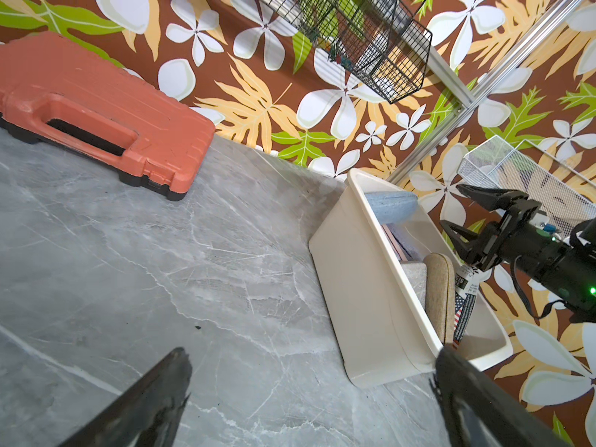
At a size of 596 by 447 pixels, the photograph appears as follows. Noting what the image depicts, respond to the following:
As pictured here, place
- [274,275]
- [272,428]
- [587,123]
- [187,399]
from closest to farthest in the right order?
[187,399]
[272,428]
[274,275]
[587,123]

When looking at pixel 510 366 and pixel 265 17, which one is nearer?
pixel 265 17

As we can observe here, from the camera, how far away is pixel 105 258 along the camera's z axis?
1.021 feet

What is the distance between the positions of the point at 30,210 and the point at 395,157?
2.837 ft

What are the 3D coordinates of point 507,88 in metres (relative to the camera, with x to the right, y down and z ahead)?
(0.585, -0.353, 0.660)

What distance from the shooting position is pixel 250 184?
550mm

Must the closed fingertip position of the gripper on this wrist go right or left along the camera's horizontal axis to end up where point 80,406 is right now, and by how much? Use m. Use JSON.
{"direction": "left", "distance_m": 0.195}

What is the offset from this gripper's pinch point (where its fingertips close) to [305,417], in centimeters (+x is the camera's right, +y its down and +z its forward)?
(0.5, 18.4, 22.9)

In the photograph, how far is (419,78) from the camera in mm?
636

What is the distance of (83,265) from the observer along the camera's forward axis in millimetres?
296

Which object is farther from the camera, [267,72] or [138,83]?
[267,72]

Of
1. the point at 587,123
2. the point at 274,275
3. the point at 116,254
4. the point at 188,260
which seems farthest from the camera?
the point at 587,123

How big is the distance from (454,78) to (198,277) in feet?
2.451

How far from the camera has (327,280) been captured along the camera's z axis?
0.456 m

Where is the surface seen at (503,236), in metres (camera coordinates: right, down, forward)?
(0.279, 0.017, 0.324)

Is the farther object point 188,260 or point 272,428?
point 188,260

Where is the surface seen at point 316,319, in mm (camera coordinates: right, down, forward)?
(34, 153, 428)

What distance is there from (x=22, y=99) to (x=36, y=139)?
4.9cm

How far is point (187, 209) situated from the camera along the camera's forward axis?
419 mm

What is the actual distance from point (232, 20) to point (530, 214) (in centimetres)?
57.3

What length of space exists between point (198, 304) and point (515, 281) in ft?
1.639

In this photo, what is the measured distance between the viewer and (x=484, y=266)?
1.158ft

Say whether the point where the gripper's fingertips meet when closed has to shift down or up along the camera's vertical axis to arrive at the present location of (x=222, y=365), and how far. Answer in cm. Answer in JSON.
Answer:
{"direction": "down", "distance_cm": 11.1}

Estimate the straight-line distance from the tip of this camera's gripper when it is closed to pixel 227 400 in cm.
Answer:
25.4

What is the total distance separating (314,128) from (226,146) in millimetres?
244

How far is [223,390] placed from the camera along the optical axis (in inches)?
11.60

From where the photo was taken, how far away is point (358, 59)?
556 mm
